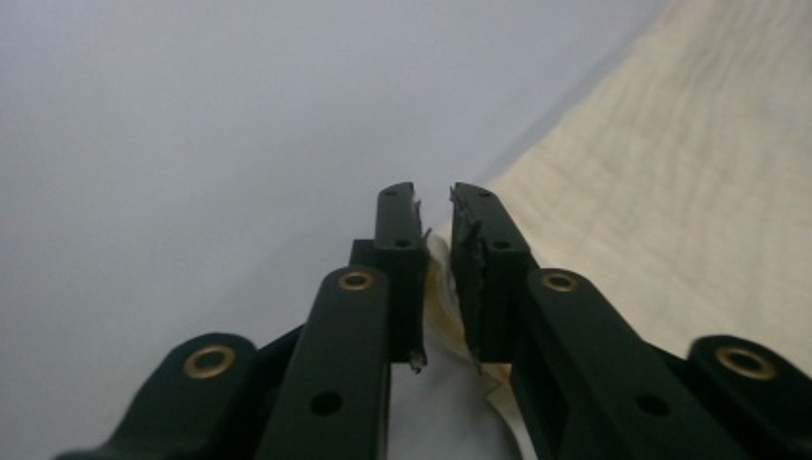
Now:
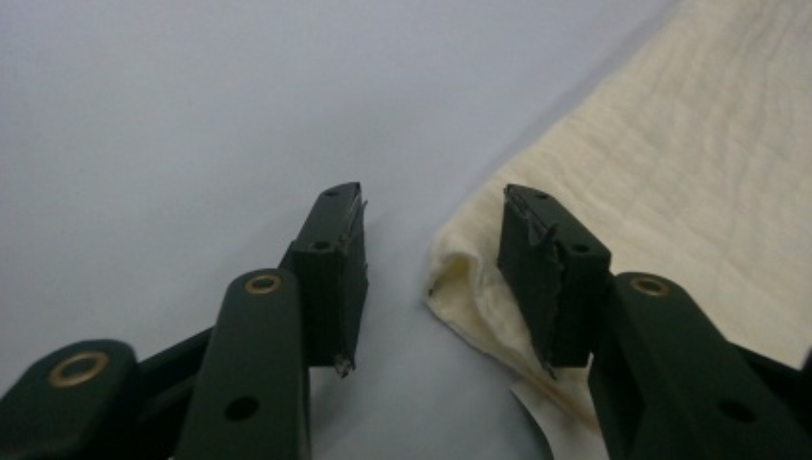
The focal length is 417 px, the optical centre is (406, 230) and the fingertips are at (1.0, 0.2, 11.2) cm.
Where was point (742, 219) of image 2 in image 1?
[689, 238]
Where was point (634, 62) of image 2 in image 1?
[594, 95]
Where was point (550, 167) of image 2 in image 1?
[520, 192]
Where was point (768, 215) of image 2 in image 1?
[714, 233]
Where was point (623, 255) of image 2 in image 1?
[585, 270]
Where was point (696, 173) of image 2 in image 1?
[648, 197]
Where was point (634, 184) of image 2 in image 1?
[594, 208]
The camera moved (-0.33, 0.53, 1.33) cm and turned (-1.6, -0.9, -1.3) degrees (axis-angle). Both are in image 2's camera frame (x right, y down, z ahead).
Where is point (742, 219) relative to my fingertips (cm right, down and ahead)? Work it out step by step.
Match in image 1: (689, 238)
Lens distortion: small
Without the rotation = (689, 238) rotated by (1.6, 0.9, 1.3) degrees = (698, 233)
Disparity in x = 698 − 742 = -44 px
Pixels from centre = 698 − 406 = 292 px
Depth = (focal length × move right − pixels from centre × move ahead) ÷ disparity = (417 × (-0.33) − 292 × 1.33) ÷ (-44) = (-137.61 − 388.36) ÷ (-44) = -525.97 ÷ (-44) = 12.0 cm
Right of the camera = (x − centre x) × depth ÷ focal length = (742 − 406) × 12.0 ÷ 417 = 9.7 cm
Down from the camera = (y − centre y) × depth ÷ focal length = (219 − 230) × 12.0 ÷ 417 = -0.3 cm
Offset = (right, down, depth) − fingertips = (9.7, -0.3, 12.0) − (1.0, 0.2, 11.2) = (8.7, -0.5, 0.8) cm
If I closed now, would that point be between the fingertips? no
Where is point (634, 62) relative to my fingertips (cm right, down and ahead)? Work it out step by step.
Match in image 1: (594, 95)
Lens distortion: small
Without the rotation = (594, 95) rotated by (1.6, 0.9, 1.3) degrees = (607, 85)
Disparity in x = 607 − 634 = -27 px
Pixels from centre = 607 − 406 = 201 px
Depth = (focal length × move right − pixels from centre × move ahead) ÷ disparity = (417 × (-0.33) − 201 × 1.33) ÷ (-27) = (-137.61 − 267.33) ÷ (-27) = -404.94 ÷ (-27) = 15.0 cm
Right of the camera = (x − centre x) × depth ÷ focal length = (634 − 406) × 15.0 ÷ 417 = 8.2 cm
Down from the camera = (y − centre y) × depth ÷ focal length = (62 − 230) × 15.0 ÷ 417 = -6.0 cm
Offset = (right, down, depth) − fingertips = (8.2, -6.0, 15.0) − (1.0, 0.2, 11.2) = (7.2, -6.2, 3.8) cm
If I closed now, would that point be between the fingertips? no
